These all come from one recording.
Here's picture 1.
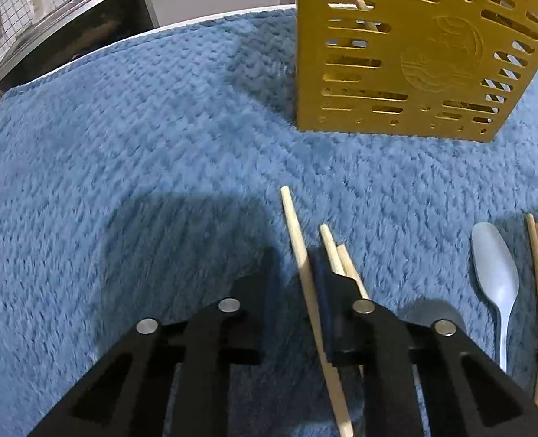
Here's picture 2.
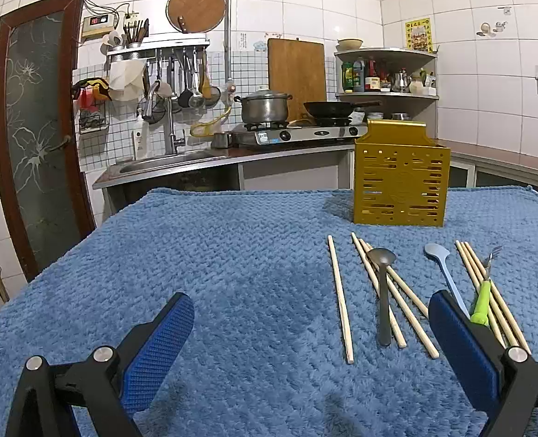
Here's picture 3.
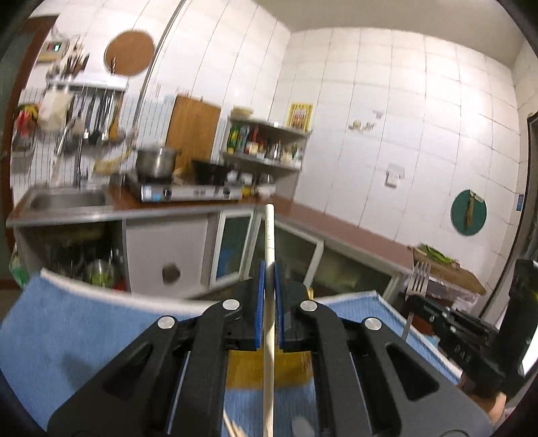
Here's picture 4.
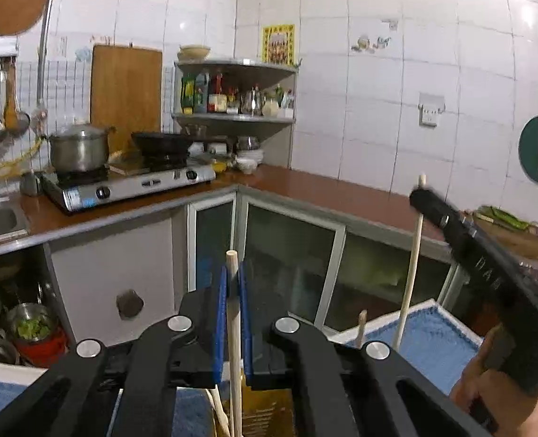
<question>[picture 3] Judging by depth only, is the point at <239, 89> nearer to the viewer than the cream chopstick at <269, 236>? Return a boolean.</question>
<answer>False</answer>
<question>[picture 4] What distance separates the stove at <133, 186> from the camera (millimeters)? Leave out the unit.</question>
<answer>977</answer>
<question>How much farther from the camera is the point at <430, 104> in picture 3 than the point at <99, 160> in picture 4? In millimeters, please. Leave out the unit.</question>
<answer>161</answer>
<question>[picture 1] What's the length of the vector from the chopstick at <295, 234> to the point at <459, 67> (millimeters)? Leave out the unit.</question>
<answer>125</answer>
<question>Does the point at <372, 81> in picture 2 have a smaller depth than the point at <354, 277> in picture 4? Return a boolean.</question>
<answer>False</answer>
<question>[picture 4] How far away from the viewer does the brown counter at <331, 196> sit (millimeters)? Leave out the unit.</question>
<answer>1336</answer>
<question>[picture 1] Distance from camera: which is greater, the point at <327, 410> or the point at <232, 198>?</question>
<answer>point at <232, 198></answer>
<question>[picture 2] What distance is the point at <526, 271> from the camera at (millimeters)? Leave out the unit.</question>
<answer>246</answer>
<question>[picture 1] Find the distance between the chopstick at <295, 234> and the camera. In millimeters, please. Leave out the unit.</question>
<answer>129</answer>
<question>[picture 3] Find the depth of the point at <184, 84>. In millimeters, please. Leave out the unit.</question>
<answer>1235</answer>
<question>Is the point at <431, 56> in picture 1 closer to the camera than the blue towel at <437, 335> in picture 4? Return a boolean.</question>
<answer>True</answer>
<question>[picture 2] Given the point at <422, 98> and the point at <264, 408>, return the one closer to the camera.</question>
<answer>point at <264, 408></answer>
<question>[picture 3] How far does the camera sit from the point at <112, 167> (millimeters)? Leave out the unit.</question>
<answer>1026</answer>
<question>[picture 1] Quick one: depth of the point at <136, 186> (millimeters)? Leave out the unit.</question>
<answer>152</answer>
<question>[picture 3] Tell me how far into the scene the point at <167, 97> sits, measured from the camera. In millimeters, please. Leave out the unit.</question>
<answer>1182</answer>
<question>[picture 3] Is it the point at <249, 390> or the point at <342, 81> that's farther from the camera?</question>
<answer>point at <342, 81></answer>
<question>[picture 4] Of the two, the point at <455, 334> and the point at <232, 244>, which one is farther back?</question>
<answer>point at <232, 244></answer>
